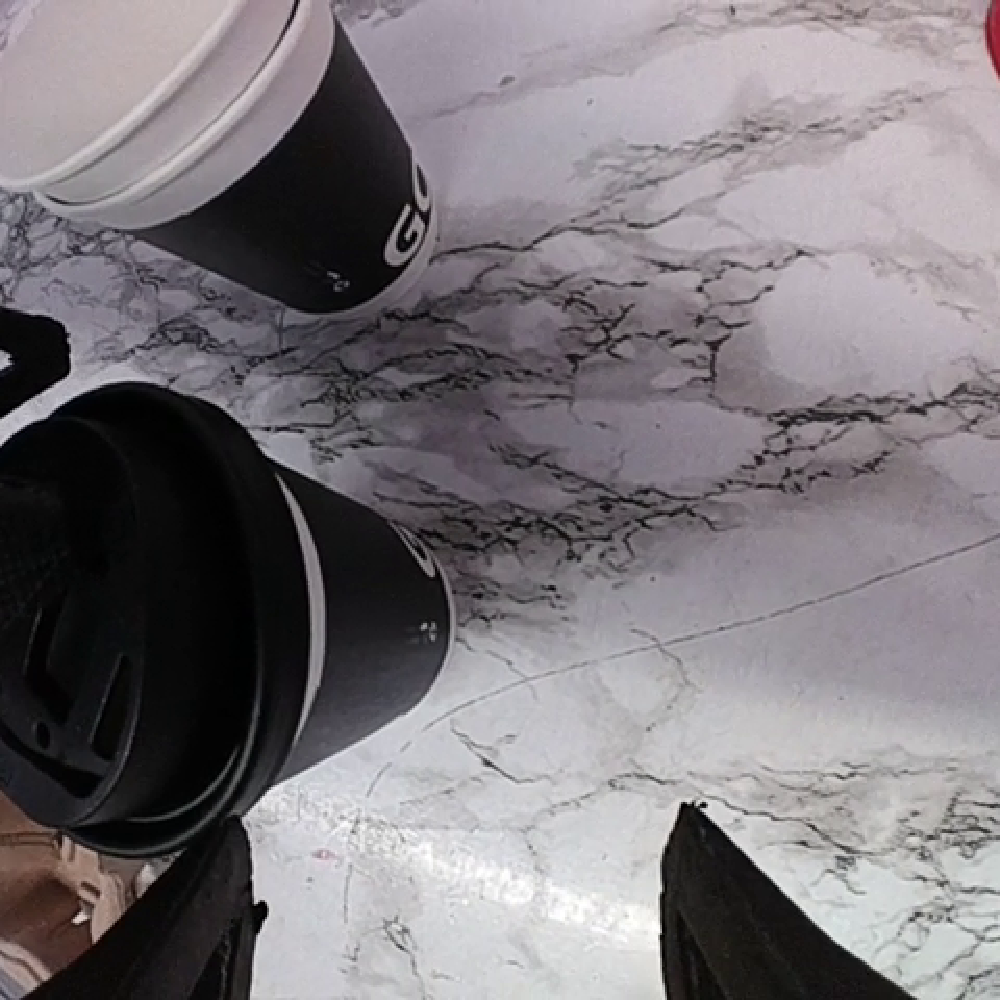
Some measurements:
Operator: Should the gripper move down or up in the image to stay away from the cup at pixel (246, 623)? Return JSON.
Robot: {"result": "down"}
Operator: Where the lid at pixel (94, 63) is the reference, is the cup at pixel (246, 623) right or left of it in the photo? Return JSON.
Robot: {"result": "right"}
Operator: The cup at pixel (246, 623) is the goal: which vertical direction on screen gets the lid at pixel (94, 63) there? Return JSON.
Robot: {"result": "down"}
